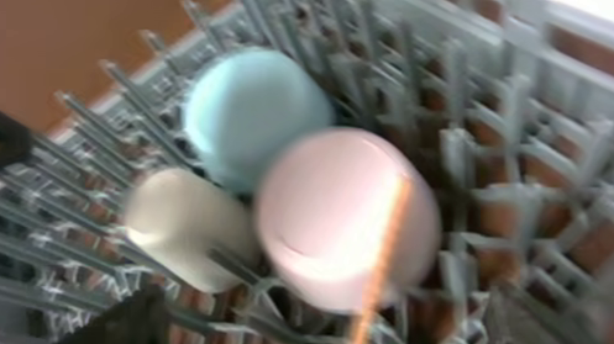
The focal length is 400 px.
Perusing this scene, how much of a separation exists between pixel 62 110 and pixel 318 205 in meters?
0.502

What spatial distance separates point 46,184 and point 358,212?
1.186 ft

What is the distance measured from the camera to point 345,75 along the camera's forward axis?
0.355 m

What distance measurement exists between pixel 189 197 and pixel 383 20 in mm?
271

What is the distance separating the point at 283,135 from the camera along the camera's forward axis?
0.280 m

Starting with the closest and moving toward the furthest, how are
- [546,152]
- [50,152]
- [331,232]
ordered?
[331,232] < [546,152] < [50,152]

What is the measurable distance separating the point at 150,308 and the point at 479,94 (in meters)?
0.317

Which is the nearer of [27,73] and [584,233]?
[584,233]

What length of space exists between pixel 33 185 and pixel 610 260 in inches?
21.07

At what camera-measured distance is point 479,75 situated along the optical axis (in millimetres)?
334

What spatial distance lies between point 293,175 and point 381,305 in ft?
0.308

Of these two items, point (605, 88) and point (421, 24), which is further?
point (421, 24)

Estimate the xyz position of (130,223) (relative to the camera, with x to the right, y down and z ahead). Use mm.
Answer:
(-116, 34, 266)

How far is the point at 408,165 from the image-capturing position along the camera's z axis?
0.777 ft

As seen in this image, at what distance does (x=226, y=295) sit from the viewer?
1.054 ft

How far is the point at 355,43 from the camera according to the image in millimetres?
418

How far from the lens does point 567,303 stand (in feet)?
0.755

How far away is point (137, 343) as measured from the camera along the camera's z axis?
0.082m

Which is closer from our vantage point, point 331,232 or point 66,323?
point 331,232

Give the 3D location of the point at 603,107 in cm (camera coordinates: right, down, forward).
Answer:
(19.9, -4.3, 26.0)

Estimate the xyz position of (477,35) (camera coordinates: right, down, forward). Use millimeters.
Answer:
(133, -107, 306)

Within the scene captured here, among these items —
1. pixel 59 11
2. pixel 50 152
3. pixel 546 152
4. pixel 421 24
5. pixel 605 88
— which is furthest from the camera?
pixel 59 11

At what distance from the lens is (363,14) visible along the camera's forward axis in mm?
392
